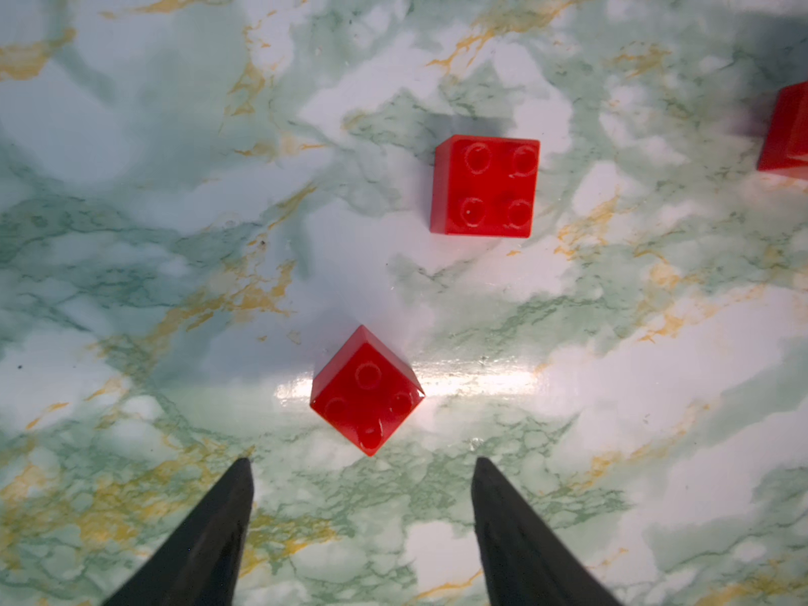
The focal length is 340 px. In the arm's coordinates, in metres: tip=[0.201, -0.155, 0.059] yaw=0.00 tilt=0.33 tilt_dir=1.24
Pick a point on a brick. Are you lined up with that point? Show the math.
Brick: at (367, 391)
Going straight down, the gripper lands at: (346, 421)
Gap right in the image ≈ 0.007 m
Gap up in the image ≈ 0.010 m
Image right, in the arm's axes = (cos(yaw), sin(yaw)) = (cos(0.00), sin(0.00)) = (1.000, 0.000)
Image up, in the arm's axes = (-sin(yaw), cos(yaw)) = (0.000, 1.000)
Move = gap right × image right + gap up × image up = 0.007 × (1.000, 0.000) + 0.010 × (0.000, 1.000) = (0.007, 0.010) m
Goal = tip + move = (0.201, -0.155) + (0.007, 0.010) = (0.208, -0.145) m
Length of the move = √(0.007² + 0.010²) = 0.012 m
Lined up (within 0.02 m)? 0.012 < 0.02, so yes
